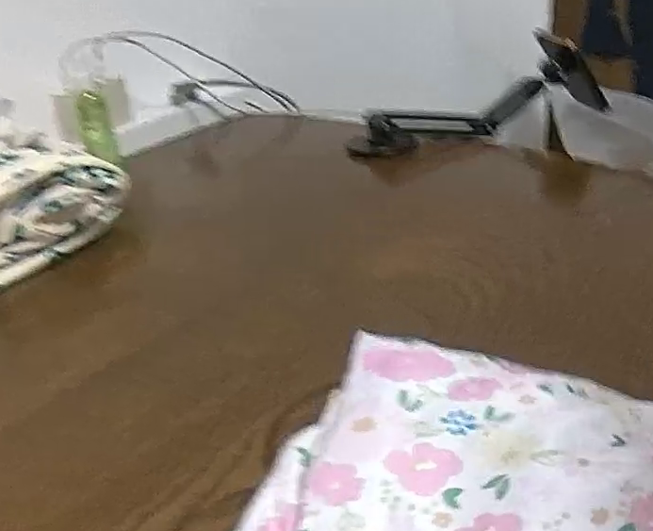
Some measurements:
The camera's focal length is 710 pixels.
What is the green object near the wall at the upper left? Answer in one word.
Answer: Bottle
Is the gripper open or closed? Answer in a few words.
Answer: Can't tell, gripper not visible
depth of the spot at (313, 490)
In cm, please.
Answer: 18.1cm.
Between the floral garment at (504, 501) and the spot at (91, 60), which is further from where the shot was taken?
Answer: The spot at (91, 60).
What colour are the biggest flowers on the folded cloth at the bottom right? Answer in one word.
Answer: Pink
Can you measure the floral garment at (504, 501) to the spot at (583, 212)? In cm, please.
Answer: 30.8cm.
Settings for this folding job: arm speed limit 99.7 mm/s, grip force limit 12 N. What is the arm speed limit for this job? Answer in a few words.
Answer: 99.7 mm/s
